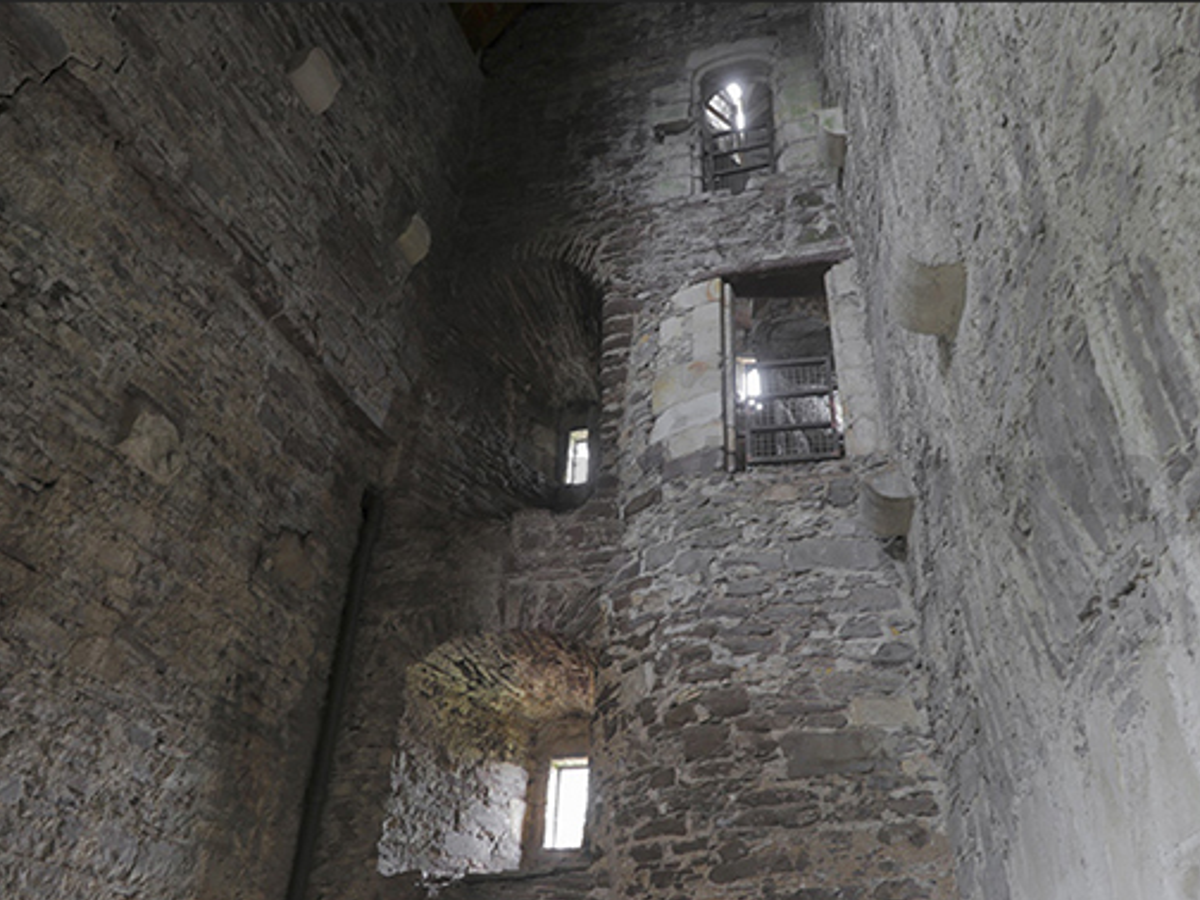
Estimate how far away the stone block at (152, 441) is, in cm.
435.5
